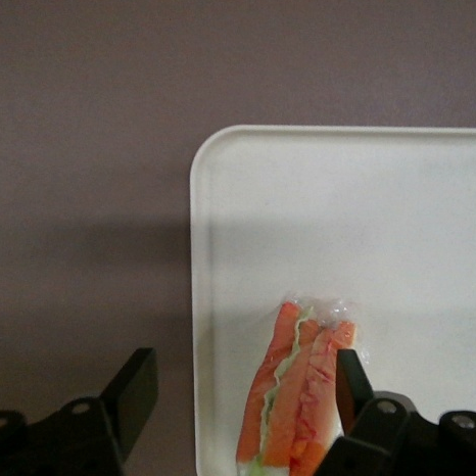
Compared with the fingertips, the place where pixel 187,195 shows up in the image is higher.
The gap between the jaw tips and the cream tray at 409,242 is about 144 millimetres.
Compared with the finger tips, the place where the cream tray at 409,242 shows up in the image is higher.
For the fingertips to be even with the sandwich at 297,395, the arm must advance 29 millimetres.
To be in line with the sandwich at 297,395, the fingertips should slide 22 millimetres right.
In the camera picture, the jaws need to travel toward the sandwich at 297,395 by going down.
